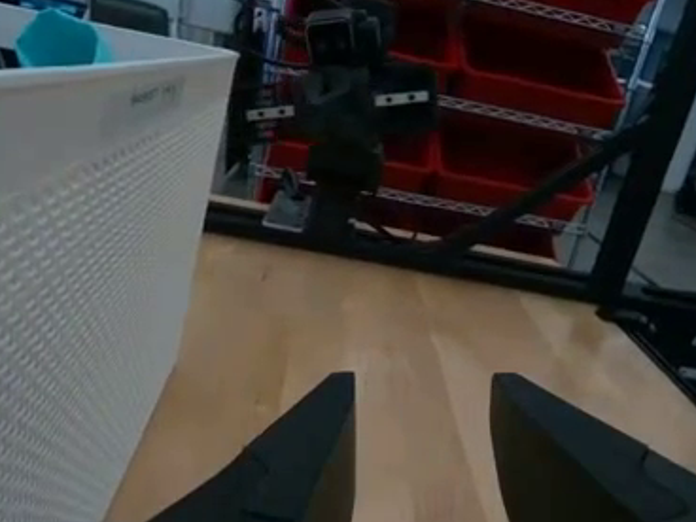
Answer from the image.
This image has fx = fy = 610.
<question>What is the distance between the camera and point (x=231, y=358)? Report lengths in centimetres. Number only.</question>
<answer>47.1</answer>
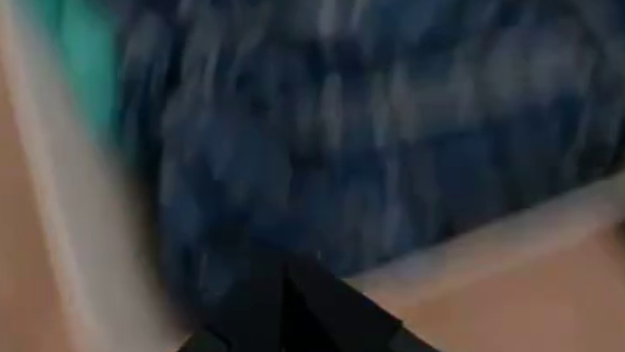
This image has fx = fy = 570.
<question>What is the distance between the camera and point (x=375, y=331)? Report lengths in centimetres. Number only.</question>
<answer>7.4</answer>
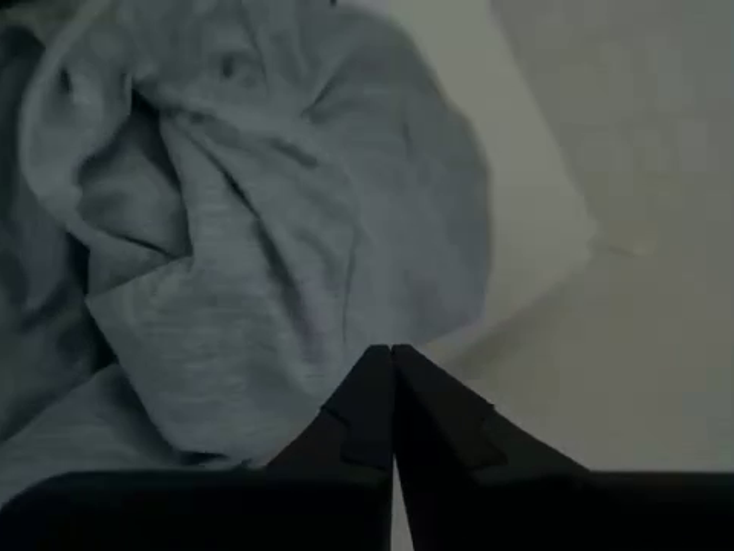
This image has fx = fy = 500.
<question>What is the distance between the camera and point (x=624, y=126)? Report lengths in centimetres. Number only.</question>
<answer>23.2</answer>
